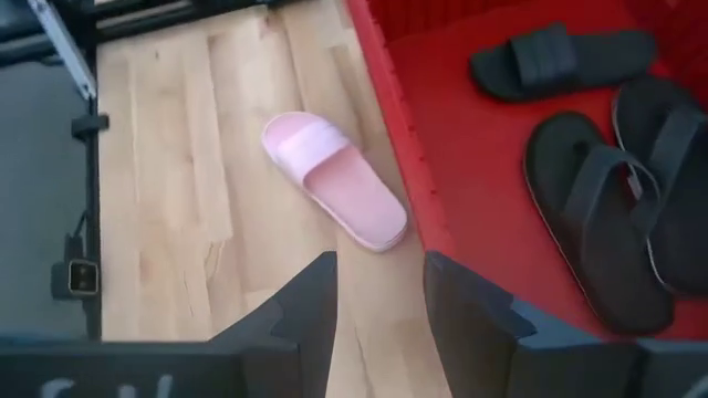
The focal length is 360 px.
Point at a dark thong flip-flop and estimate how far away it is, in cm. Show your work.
Pixel: (599, 227)
Endpoints: (555, 116), (667, 325)
Size in the image = √((667 - 555)² + (325 - 116)²) = 237 px
Physical size ≈ 27.7 cm
Distance from the camera = focal length · physical size / size in the image = 360 · 27.7 / 237 = 42.1 cm
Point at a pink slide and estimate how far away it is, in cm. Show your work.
Pixel: (313, 153)
Endpoints: (278, 117), (400, 239)
Size in the image = √((400 - 278)² + (239 - 117)²) = 173 px
Physical size ≈ 24.8 cm
Distance from the camera = focal length · physical size / size in the image = 360 · 24.8 / 173 = 51.6 cm
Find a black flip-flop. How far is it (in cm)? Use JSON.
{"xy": [657, 114], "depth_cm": 45.6}
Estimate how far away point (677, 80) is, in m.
0.484
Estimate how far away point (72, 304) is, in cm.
48.6
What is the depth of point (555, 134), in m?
0.478
